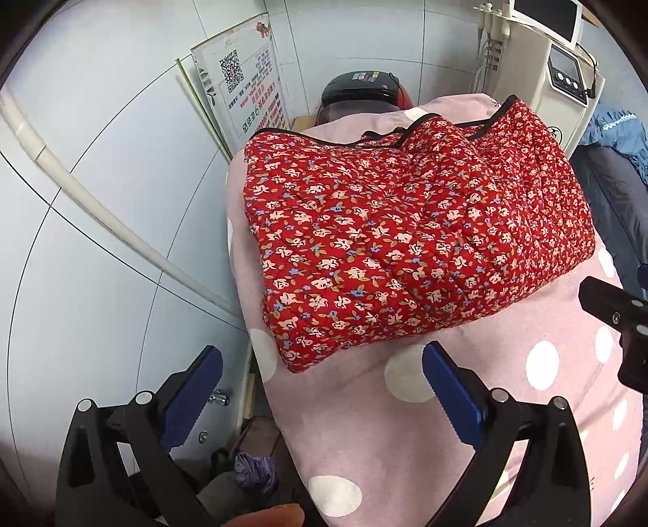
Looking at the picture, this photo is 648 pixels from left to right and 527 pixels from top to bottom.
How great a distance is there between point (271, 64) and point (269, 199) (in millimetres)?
1002

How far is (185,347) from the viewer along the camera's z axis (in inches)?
21.59

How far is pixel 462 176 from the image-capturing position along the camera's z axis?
0.688ft

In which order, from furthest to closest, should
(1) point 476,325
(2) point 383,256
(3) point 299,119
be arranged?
(3) point 299,119, (1) point 476,325, (2) point 383,256

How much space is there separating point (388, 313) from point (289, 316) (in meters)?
0.085

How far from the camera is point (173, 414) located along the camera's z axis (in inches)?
2.39

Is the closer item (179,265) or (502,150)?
(502,150)

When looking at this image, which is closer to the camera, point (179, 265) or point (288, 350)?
point (288, 350)

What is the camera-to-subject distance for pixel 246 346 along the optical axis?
0.898m

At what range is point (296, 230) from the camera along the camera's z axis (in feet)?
0.711

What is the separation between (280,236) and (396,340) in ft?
0.568

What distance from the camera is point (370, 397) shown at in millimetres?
249

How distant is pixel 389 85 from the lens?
77.5 centimetres

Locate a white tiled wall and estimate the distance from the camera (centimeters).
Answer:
(138, 172), 35.8 centimeters

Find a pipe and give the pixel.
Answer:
(81, 199)

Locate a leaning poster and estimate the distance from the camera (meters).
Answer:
(243, 85), 0.613 meters

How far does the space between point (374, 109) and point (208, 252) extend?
0.827 metres

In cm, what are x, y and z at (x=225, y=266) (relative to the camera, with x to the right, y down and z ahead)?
(-30.9, -2.1, 74.5)

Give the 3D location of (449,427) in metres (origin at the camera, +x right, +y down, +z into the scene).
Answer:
(0.148, 0.181, 0.220)

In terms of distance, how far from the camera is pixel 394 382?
25.2cm
